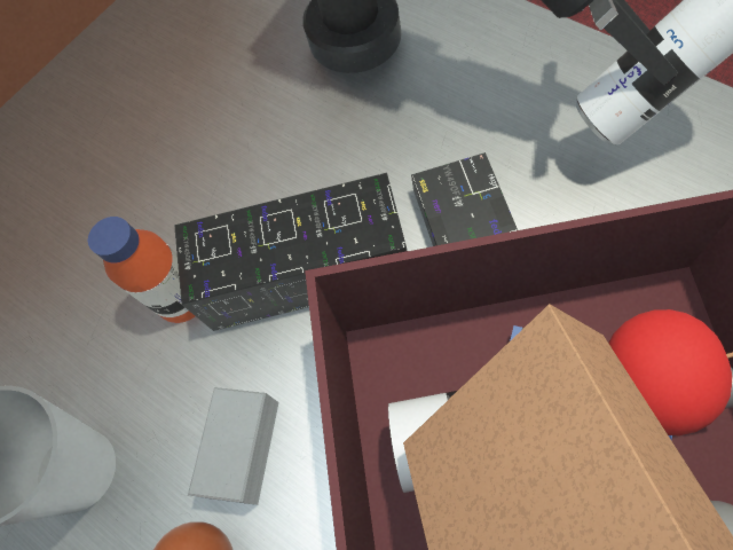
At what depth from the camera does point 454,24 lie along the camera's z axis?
632 millimetres

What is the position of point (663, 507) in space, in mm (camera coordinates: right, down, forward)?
(112, 88, 226)

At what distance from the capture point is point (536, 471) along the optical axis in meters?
0.28

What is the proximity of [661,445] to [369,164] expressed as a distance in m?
0.38

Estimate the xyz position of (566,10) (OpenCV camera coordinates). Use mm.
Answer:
(142, -188, 430)

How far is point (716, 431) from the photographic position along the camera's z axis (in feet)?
1.45

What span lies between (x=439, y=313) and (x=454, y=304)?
2.0cm

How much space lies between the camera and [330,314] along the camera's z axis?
445mm

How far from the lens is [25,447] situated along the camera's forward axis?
0.49 meters

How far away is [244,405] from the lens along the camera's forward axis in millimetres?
466

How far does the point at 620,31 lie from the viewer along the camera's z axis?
1.365ft

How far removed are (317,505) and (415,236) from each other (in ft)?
0.77

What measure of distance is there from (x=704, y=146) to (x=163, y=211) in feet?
1.64

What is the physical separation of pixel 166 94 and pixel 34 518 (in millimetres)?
408

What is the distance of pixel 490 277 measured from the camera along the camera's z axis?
45.2 centimetres

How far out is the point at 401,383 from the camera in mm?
490

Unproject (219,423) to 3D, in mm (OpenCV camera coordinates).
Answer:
(-108, 109, 464)
